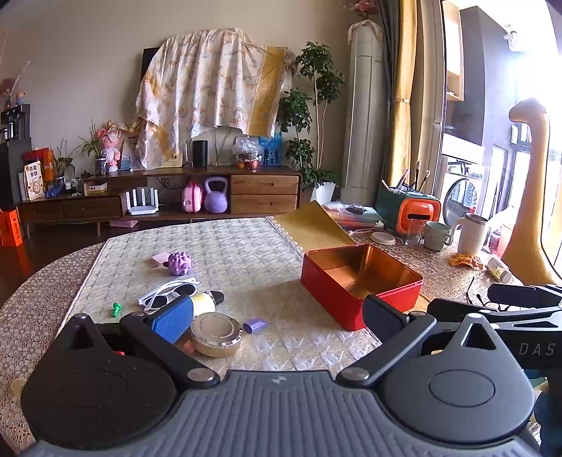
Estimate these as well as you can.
<question>Camera-to-pixel x=168, y=31 range?</question>
<answer>Approximately 1.52m.</answer>
<question>From where the camera stands, is pixel x=105, y=261 or pixel x=231, y=135 closer?</question>
<answer>Pixel x=105, y=261 is closest.</answer>
<question>Work out how far pixel x=339, y=129 is from pixel x=168, y=31.</question>
<answer>It's about 1.68m.</answer>
<question>Where along the depth axis is pixel x=127, y=178, counting from the camera?</question>
<answer>It's about 1.72m away.</answer>
<question>Checking: how far is pixel x=339, y=129 from my camera right now?</question>
<answer>About 2.00m from the camera.</answer>
